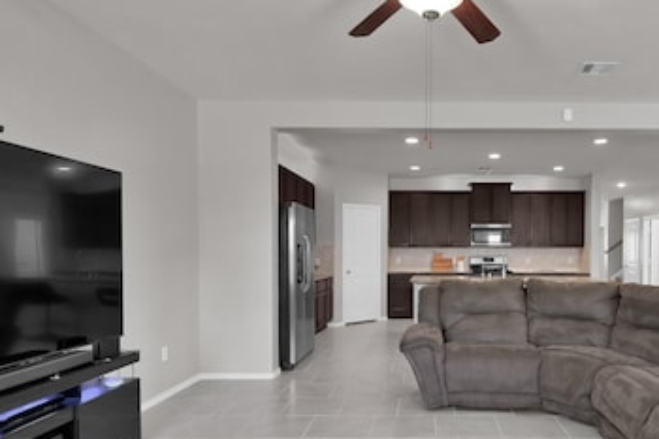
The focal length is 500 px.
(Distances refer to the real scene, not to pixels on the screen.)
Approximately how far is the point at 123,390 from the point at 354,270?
551 centimetres

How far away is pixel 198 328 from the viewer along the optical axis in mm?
4961

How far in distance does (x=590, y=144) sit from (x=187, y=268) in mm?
4808

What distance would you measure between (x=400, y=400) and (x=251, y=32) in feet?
9.64

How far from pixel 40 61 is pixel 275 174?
220cm

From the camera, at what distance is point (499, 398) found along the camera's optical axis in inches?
142

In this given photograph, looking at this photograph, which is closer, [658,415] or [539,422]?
[658,415]

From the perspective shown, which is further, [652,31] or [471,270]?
[471,270]

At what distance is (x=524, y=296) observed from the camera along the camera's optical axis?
416cm

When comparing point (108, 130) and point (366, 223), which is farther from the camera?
point (366, 223)

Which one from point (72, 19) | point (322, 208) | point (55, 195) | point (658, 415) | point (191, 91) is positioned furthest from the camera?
point (322, 208)

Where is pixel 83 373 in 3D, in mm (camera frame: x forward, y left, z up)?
(2846, 1254, -827)

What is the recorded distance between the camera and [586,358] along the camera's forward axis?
3.33 meters

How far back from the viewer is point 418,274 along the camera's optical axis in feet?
28.8

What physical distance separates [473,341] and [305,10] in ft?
9.03

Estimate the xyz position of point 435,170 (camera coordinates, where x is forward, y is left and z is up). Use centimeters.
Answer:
(826, -182, 80)

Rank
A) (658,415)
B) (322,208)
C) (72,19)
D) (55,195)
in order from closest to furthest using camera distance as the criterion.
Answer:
(658,415) → (55,195) → (72,19) → (322,208)

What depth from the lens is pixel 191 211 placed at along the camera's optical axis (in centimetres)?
493

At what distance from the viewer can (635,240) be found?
409 inches

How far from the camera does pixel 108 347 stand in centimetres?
320

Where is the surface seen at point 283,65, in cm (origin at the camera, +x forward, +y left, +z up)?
(408, 31, 116)

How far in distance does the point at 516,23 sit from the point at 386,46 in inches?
35.3

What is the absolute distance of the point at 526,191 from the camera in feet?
28.8
